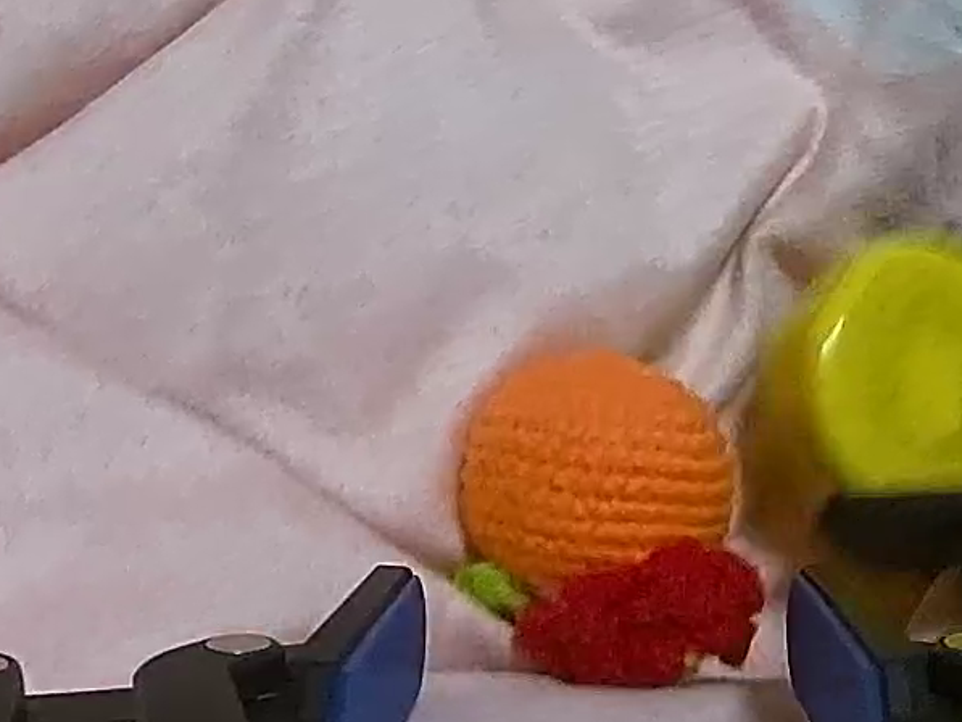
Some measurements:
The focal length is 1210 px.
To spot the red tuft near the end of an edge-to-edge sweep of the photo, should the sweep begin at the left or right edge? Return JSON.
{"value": "left"}

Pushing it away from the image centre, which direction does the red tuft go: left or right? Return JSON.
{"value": "right"}

